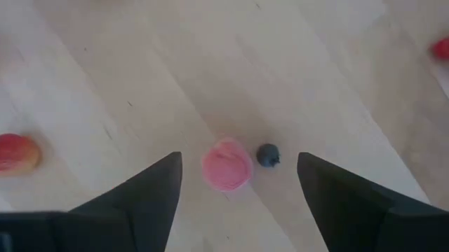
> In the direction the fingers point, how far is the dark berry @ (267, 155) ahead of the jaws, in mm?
Approximately 30 mm
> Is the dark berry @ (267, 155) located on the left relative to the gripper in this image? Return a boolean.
False
